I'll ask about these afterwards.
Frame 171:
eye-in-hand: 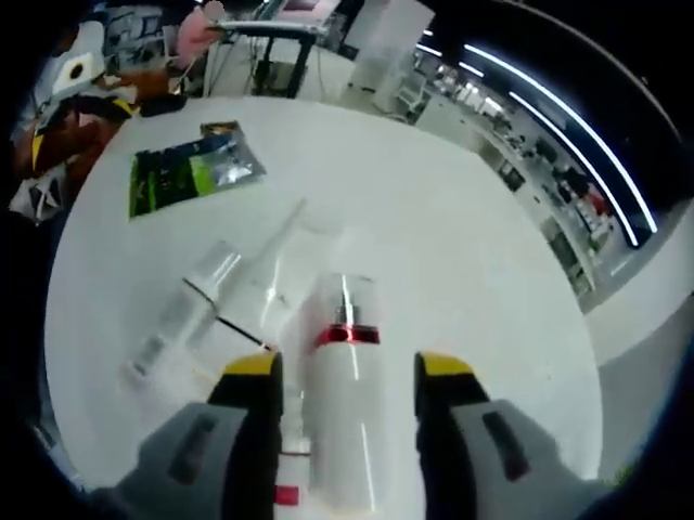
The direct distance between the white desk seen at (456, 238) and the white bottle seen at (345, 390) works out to 278 millimetres.
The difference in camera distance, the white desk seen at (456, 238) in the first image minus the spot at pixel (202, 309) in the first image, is 197 millimetres.
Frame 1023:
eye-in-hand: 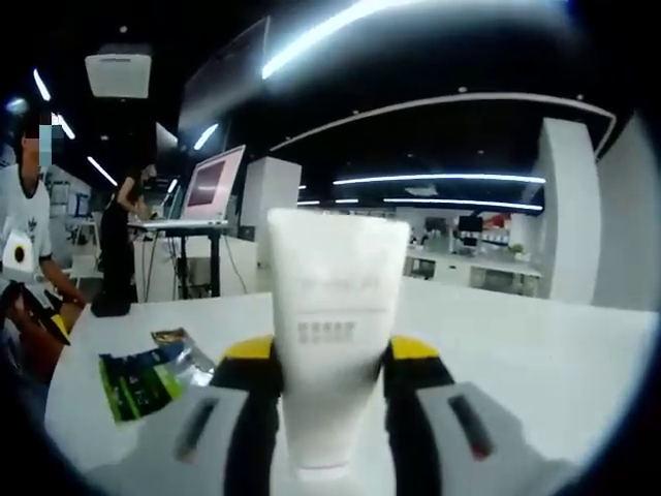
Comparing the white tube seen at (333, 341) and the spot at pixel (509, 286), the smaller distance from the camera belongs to the white tube seen at (333, 341).
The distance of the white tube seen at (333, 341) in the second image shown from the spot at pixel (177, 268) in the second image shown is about 1877 millimetres.
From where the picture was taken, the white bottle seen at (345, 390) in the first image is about 112 millimetres away.
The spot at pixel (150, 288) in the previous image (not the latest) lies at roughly 126 millimetres from the camera.
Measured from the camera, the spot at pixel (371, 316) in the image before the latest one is 145 millimetres away.
